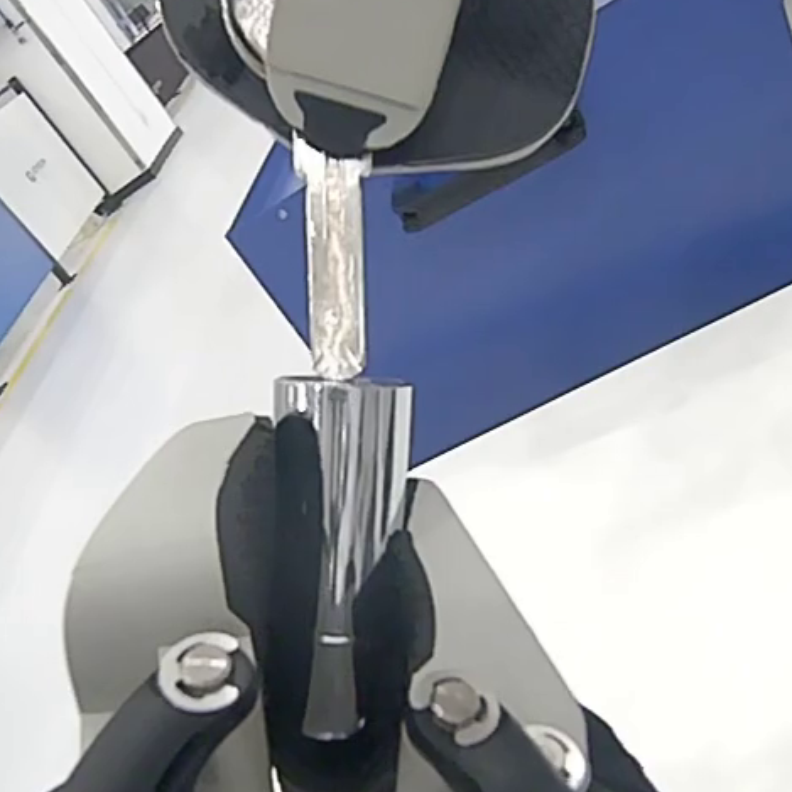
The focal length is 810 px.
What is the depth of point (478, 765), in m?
0.081
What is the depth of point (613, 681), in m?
0.426
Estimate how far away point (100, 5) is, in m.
6.306
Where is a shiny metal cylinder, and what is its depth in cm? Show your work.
Position in the image: (358, 423)
Endpoints: (343, 380), (343, 737)
Apparent size = 737 - 380 = 357 px
Actual size ≈ 4.9 cm
Distance from the camera = focal length × actual size / apparent size = 810 × 4.9 / 357 = 11.1 cm
